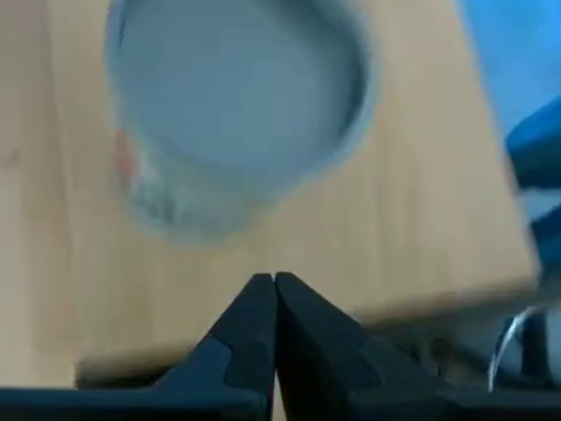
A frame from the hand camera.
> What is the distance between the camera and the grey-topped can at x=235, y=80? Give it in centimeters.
I'd estimate 11.7 centimeters.
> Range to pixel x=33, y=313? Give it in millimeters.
The camera is 282 millimeters from pixel x=33, y=313.
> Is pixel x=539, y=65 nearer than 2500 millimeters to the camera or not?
Yes
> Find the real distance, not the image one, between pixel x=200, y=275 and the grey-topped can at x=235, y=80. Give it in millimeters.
The distance is about 84 millimeters.
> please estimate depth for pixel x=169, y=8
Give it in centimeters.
11.5 centimeters, roughly.
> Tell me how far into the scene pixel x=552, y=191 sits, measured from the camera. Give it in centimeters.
It's roughly 91.3 centimeters from the lens.
